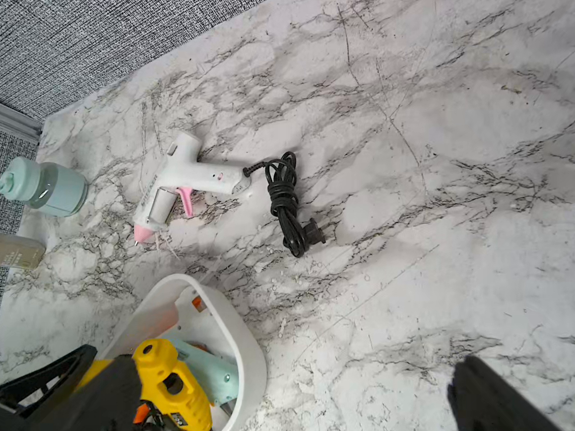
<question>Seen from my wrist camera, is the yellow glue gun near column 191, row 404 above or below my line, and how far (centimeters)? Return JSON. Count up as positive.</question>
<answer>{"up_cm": -19.9}</answer>
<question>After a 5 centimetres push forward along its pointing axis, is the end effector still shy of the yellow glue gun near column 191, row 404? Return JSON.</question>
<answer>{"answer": true}</answer>
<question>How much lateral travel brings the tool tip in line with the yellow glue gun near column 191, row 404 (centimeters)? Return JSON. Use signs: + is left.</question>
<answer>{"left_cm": 9.2}</answer>
